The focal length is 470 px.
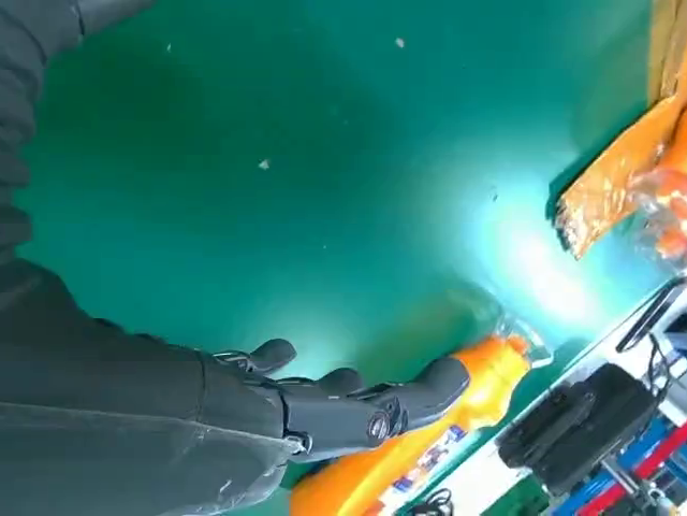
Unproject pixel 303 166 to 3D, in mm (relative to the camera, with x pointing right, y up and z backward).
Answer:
(-20, 45, -231)

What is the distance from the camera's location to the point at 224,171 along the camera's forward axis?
211 millimetres

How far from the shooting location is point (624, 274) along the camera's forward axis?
58.5 centimetres

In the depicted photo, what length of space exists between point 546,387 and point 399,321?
0.471 metres

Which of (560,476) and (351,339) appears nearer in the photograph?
(351,339)

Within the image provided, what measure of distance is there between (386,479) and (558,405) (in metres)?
0.451

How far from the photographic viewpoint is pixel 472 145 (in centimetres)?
28.6

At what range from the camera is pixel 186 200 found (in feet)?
0.690

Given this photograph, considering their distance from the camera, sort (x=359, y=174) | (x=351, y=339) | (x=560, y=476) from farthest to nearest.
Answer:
(x=560, y=476), (x=351, y=339), (x=359, y=174)

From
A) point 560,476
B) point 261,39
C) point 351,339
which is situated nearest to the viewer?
point 261,39

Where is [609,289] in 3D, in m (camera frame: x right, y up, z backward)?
(0.346, -0.041, -0.596)

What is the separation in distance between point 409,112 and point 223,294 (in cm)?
14.0

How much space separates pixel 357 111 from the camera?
0.748ft

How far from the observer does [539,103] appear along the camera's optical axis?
0.963ft

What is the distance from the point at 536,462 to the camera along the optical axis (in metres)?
0.799

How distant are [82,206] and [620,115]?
1.205ft

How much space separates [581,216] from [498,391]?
17.2 cm

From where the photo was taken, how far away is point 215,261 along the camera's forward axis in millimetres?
241

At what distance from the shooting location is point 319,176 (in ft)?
0.790

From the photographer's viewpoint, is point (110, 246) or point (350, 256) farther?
point (350, 256)

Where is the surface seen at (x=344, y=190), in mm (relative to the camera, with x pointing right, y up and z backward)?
(0, 37, -255)

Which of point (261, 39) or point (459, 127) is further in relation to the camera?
point (459, 127)

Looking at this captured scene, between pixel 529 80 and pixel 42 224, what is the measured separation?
265 mm
